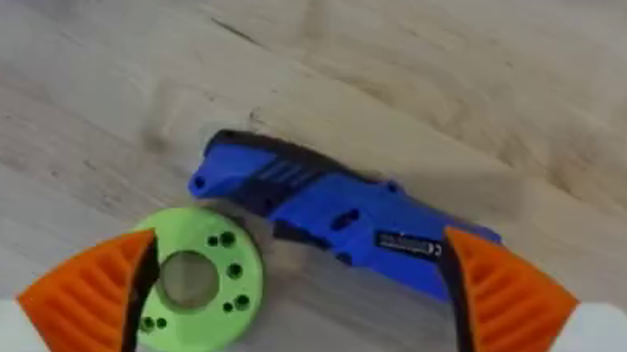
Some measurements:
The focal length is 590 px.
**How far back from the lens is the screwdriver near (331, 215), in millimetres? Answer in JSON.**
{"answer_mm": 325}

**What's the spatial distance between pixel (301, 18) and the screwdriver near (331, 215), in millimetres? Answer in JSON.**
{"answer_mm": 127}

**Let me know the depth of pixel (143, 127). (in millimetres) Answer in JSON.**
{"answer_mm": 357}

**How far from the camera would you say pixel (315, 68) is, in millimetres? Answer in JSON.**
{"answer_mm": 367}

**How distant is pixel (32, 266) from pixel (331, 119), in millimetres? Answer in JSON.**
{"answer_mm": 206}

**For this image, determine the depth of pixel (27, 84). (in millimetres) Answer in JSON.**
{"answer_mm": 352}

**What's the distance to pixel (301, 18) from the camera position, in millimetres? Answer in JSON.**
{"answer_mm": 367}

**Depth of pixel (370, 183) from the viewer, in millimetres? Answer in JSON.**
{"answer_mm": 368}

